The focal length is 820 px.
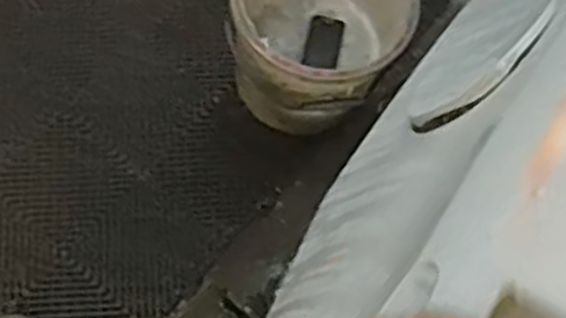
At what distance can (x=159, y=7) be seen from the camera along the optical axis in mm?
1670

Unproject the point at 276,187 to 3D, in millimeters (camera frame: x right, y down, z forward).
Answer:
(-12, 51, 1497)

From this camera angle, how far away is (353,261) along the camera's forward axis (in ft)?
2.065

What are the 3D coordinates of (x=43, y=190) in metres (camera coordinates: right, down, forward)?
(-0.437, 0.059, 1.477)

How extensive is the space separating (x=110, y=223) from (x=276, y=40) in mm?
455

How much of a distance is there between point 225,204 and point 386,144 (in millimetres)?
761

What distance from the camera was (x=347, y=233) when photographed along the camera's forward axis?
0.688 metres

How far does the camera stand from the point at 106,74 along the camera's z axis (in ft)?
5.185

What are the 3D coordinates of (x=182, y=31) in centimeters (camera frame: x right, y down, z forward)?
(-20.2, -25.6, 164.4)

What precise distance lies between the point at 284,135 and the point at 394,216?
0.917 meters

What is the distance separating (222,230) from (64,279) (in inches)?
11.44

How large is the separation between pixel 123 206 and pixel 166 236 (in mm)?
99

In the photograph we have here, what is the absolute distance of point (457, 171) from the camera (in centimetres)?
55.3

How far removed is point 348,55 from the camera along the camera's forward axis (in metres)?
1.485

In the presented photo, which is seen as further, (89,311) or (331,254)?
(89,311)

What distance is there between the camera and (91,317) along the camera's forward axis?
140.5 centimetres

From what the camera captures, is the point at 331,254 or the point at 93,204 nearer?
the point at 331,254

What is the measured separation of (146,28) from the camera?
1640 mm

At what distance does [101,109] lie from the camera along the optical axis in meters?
1.553

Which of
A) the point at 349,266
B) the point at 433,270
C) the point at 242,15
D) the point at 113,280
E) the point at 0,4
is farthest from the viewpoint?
the point at 0,4

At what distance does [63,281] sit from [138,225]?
0.164 metres

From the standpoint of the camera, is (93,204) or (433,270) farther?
(93,204)

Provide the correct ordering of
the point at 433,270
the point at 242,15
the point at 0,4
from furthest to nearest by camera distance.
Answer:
the point at 0,4 → the point at 242,15 → the point at 433,270
